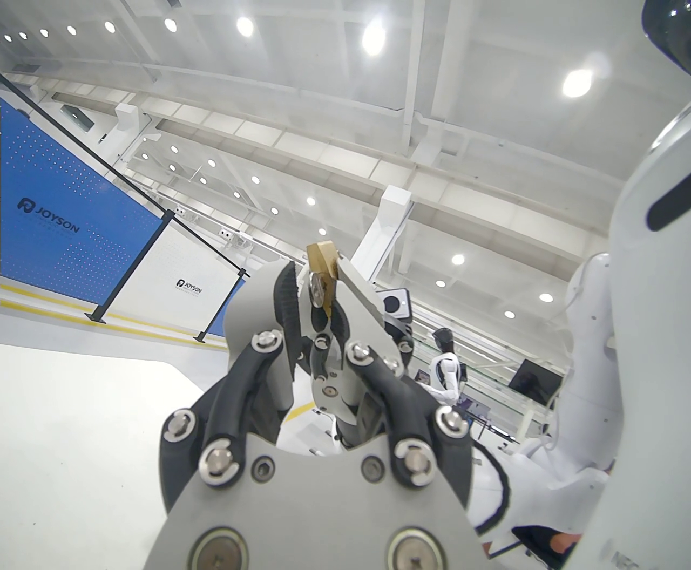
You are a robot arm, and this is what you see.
Q: Please tell me the depth of point column 232, row 250 as seen from the camera.
A: 7.5 metres B: 15.8 metres
A: A
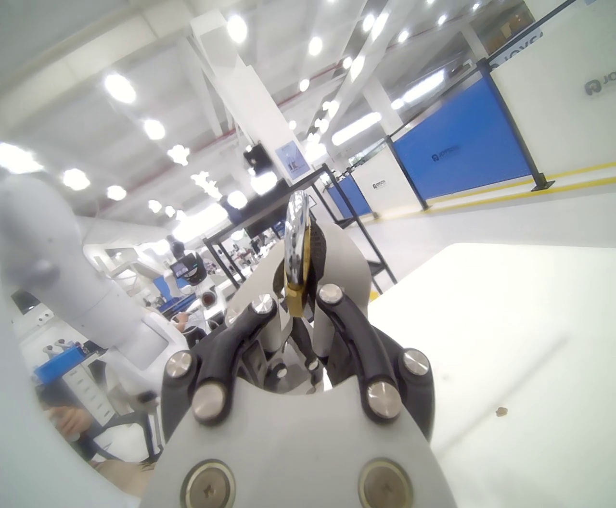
Q: Please tell me the depth of point column 100, row 39 as seen from the camera.
A: 0.5 metres B: 1.6 metres C: 0.9 metres D: 2.8 metres
A: D
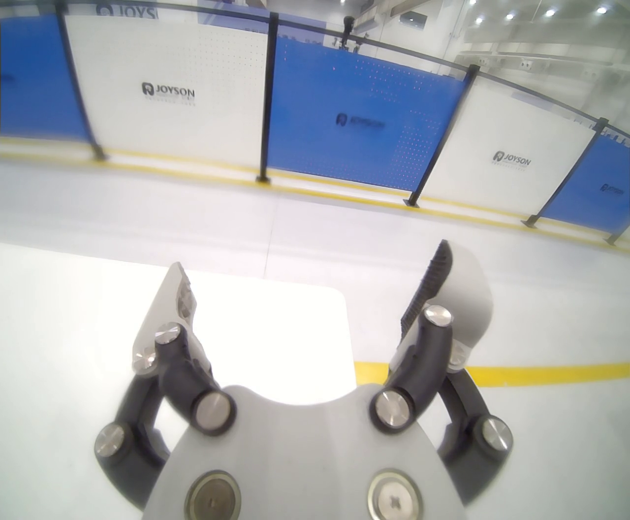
Q: Please tell me the depth of point column 421, row 274 as seen from the camera.
A: 3.2 metres B: 1.5 metres C: 0.7 metres D: 0.3 metres
A: B
